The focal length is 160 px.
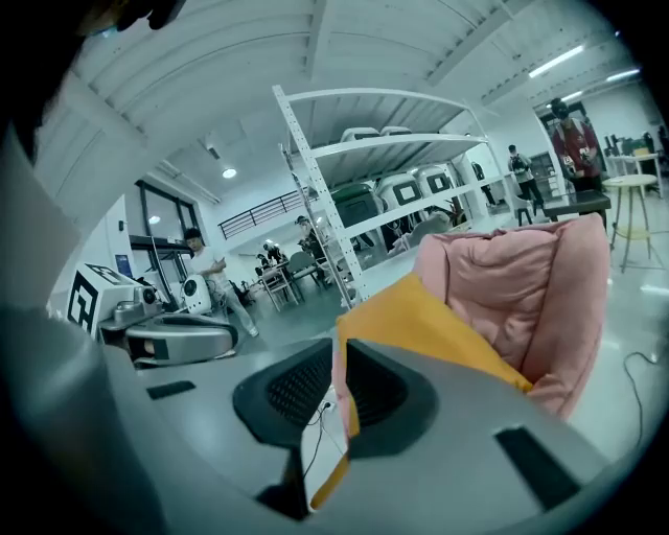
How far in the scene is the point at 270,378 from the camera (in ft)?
0.17

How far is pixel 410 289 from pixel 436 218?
1.51 meters

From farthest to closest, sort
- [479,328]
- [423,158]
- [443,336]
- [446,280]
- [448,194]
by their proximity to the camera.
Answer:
[423,158], [448,194], [446,280], [479,328], [443,336]

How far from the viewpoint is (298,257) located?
2.42 metres

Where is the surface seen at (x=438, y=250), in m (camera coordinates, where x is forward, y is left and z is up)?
(0.572, -0.397, 0.054)

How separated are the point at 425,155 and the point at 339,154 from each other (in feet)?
3.37

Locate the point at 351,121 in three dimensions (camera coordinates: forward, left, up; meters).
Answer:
(1.004, -0.096, 1.136)

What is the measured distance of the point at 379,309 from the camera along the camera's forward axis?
48.2cm

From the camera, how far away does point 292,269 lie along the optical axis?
7.792ft

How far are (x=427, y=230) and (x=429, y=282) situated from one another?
4.018 ft

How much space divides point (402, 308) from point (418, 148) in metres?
1.25

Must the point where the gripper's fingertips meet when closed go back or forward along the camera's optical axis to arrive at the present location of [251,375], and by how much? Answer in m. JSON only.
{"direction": "back", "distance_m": 0.057}

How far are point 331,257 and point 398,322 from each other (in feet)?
2.98

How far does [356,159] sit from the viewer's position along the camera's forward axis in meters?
0.89

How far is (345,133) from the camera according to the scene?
0.88 m

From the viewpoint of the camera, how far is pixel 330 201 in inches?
26.76

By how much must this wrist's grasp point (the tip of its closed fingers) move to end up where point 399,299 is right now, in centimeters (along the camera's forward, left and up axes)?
(35.8, -19.3, -5.8)

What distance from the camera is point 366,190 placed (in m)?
0.87

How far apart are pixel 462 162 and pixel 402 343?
7.402 feet

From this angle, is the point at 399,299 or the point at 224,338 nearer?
the point at 224,338

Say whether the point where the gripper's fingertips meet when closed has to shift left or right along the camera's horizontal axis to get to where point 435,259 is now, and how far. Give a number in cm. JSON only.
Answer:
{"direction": "right", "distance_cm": 38.5}

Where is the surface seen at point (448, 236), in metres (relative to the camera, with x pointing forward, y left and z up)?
(0.548, -0.433, 0.107)

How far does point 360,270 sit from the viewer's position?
2.380 feet

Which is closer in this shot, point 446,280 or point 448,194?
point 446,280

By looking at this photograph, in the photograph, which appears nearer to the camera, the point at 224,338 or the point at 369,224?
the point at 224,338

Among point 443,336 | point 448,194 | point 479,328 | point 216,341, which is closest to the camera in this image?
point 216,341

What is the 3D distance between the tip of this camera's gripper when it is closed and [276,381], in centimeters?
5.7
